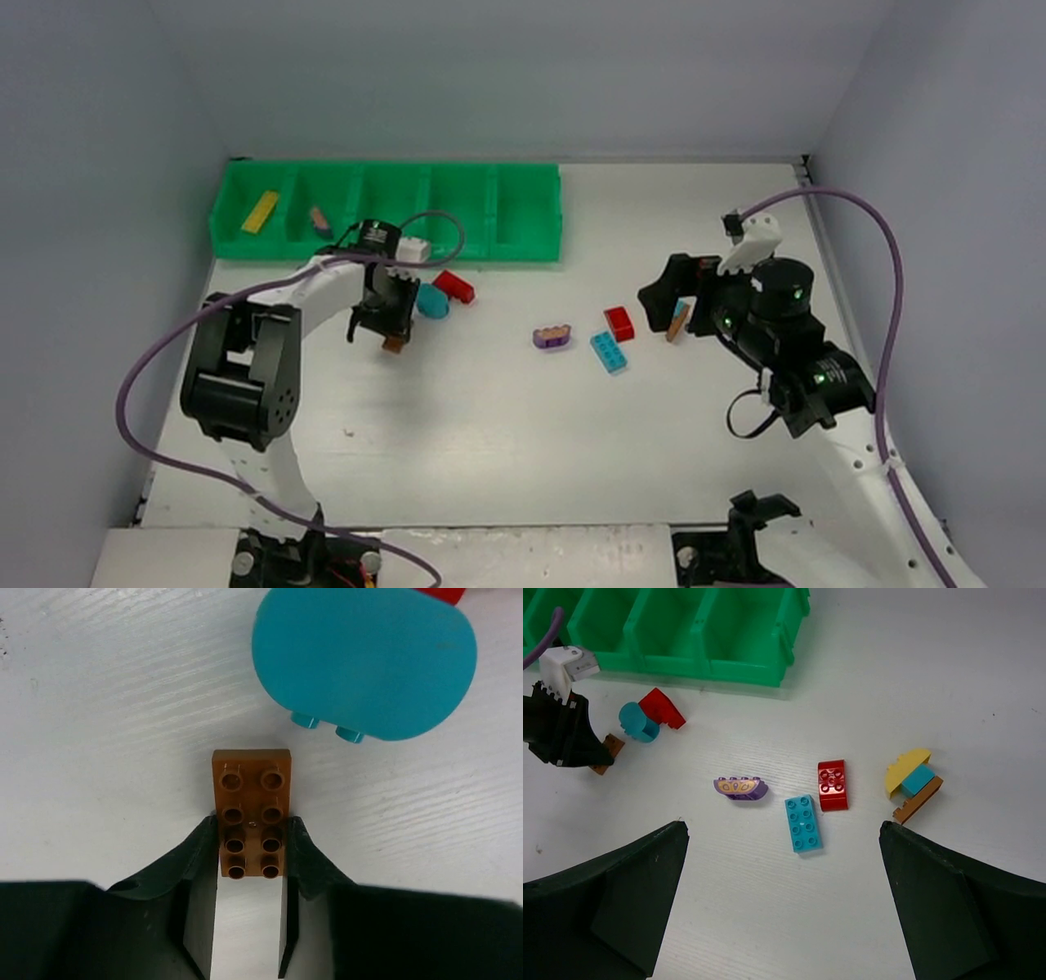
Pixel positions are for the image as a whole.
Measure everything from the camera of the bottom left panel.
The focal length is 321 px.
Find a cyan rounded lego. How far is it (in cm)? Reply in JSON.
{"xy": [364, 661], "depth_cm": 8.4}
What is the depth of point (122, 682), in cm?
11.7
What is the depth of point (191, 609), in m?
0.106
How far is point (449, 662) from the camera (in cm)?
8.5
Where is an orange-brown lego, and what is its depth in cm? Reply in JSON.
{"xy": [251, 805], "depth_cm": 13.5}
